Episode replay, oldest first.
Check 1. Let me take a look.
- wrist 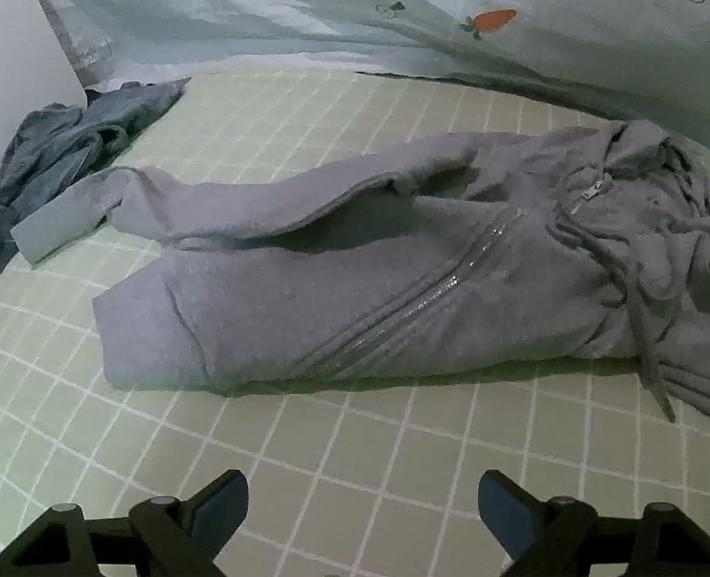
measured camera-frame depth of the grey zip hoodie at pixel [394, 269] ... 28.7 cm.
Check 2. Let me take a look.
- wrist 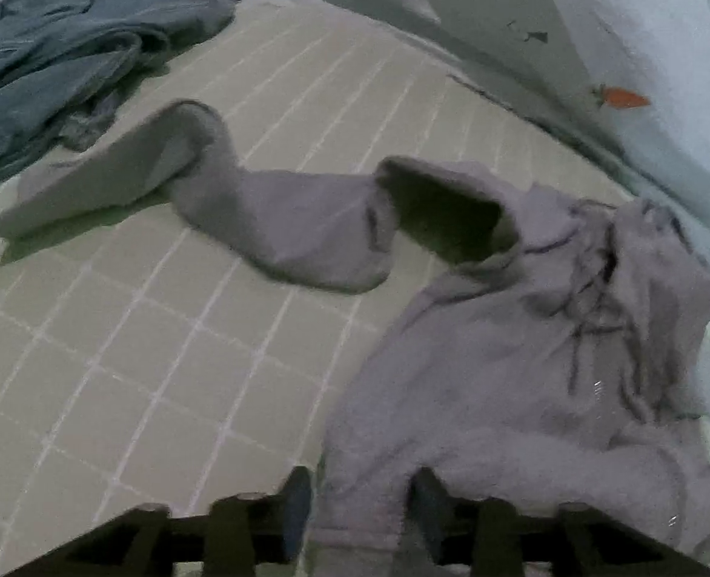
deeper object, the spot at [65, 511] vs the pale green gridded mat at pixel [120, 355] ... The pale green gridded mat at pixel [120, 355].
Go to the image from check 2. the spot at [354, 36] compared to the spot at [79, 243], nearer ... The spot at [79, 243].
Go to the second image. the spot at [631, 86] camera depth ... 41.3 cm.
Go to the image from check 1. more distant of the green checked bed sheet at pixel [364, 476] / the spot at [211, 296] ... The spot at [211, 296].
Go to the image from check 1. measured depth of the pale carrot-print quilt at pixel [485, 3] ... 45.1 cm.
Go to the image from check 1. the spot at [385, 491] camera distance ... 23.0 cm.
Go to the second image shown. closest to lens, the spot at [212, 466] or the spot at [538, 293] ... The spot at [212, 466].
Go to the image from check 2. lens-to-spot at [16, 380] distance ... 18.4 cm.
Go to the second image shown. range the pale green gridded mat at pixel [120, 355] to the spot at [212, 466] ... 7.6 cm.
